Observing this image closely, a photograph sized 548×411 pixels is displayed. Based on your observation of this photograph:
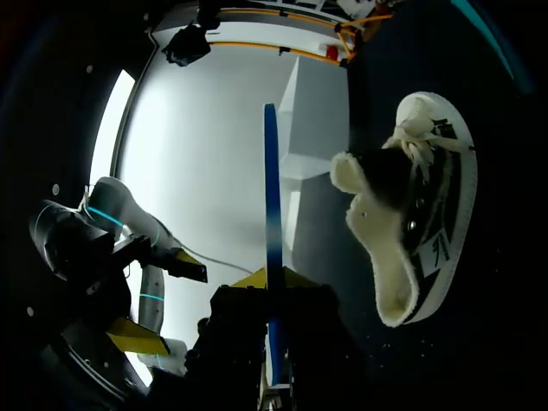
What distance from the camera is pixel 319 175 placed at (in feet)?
1.857

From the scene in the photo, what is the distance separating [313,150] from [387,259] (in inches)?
10.69

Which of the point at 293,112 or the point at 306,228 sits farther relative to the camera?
the point at 306,228

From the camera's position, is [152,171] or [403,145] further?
[152,171]

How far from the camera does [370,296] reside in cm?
24.1

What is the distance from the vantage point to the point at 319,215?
1.750 ft

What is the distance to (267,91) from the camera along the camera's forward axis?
1.526 meters

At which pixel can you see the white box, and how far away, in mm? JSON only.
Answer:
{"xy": [314, 119], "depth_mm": 367}

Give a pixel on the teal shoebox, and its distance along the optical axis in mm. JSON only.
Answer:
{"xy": [269, 189], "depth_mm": 95}

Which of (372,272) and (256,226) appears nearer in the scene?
(372,272)

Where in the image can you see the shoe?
(436, 197)

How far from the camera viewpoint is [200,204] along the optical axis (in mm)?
1546

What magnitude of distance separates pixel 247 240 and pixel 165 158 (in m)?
1.098

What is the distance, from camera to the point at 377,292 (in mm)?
173

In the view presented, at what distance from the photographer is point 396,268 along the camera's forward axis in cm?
16.3

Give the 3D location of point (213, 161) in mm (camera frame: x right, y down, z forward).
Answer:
(-538, -390, 1527)

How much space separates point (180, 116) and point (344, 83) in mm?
1619

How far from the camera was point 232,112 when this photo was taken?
4.942ft

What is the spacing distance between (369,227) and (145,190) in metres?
1.893

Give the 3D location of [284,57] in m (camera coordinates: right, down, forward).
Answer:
(0.110, -1.614, 1.513)
